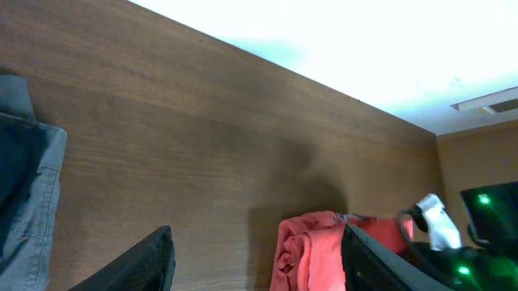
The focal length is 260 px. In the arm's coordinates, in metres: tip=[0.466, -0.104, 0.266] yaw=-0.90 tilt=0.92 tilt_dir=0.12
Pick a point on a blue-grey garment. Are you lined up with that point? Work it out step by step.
Blue-grey garment: at (24, 259)
Spot straight below the gripper: (128, 227)
Error right in the image ≈ -0.085 m
Error up in the image ≈ -0.025 m
Image right, in the arm's axes = (cos(yaw), sin(yaw)) = (cos(-0.90), sin(-0.90)) = (0.622, -0.783)
Image up, in the arm's axes = (-sin(yaw), cos(yaw)) = (0.783, 0.622)
Move = error right × image right + error up × image up = -0.085 × (0.622, -0.783) + (-0.025) × (0.783, 0.622) = (-0.072, 0.051) m
Goal = tip + move = (0.466, -0.104) + (-0.072, 0.051) = (0.394, -0.053) m
Length of the move = √((-0.072)² + 0.051²) = 0.088 m
Lined up (within 0.02 m)? 0.088 ≥ 0.02, so no
